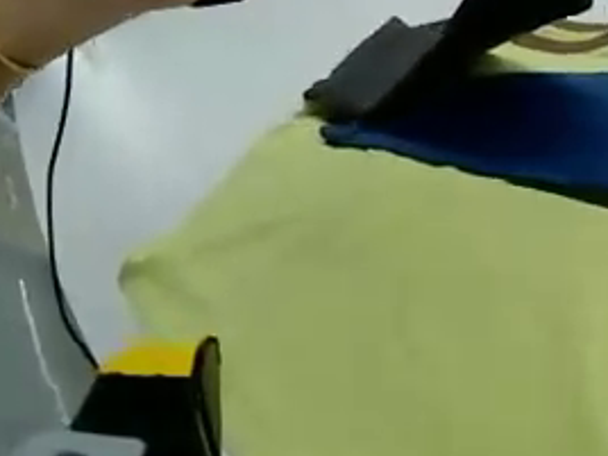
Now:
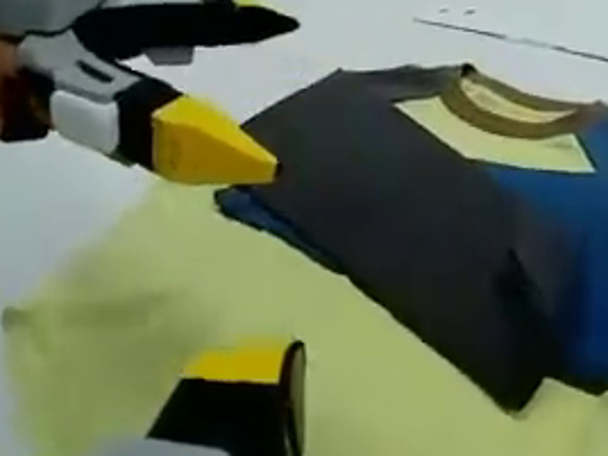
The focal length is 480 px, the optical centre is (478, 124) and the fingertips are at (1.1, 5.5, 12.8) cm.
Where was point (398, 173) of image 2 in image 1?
[480, 88]
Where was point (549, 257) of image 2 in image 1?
out of view
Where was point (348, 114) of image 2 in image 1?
[421, 52]
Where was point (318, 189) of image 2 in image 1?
[412, 110]
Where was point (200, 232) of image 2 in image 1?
[311, 163]
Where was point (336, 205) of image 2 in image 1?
[432, 119]
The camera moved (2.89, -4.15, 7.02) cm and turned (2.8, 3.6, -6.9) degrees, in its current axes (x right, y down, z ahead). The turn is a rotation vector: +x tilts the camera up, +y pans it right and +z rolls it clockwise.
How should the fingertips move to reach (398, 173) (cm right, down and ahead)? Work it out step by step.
Match in image 1: (480, 88)
Lens distortion: small
Without the rotation = (480, 88) rotated by (-2.8, -3.6, 6.9) degrees = (453, 110)
Disparity in y = 110 - 173 = -63 px
Pixels from centre = 110 - 124 = -14 px
Depth = (focal length · move down - pixels from centre · move ahead) / disparity = (480 · (-4.15) - (-14) · 7.02) / (-63) = (-1992 - (-98.28)) / (-63) = -1893.72 / (-63) = 30.1 cm
Right of the camera = (x - centre x) · depth / focal length = (398 - 478) · 30.1 / 480 = -5.0 cm
Down from the camera = (y - centre y) · depth / focal length = (173 - 124) · 30.1 / 480 = 3.1 cm
Offset = (right, down, depth) - fingertips = (-5.0, 3.1, 30.1) - (1.1, 5.5, 12.8) = (-6.1, -2.4, 17.3) cm
Between the fingers? no
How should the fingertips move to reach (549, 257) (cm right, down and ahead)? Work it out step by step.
Match in image 1: out of view, so can't triangulate
Estimated depth ≈ 24.1 cm
Right of the camera ≈ 3.7 cm
Down from the camera ≈ 6.9 cm
Offset = (right, down, depth) - fingertips = (3.7, 6.9, 24.1) - (1.1, 5.5, 12.8) = (2.6, 1.4, 11.3) cm
Between the fingers? no
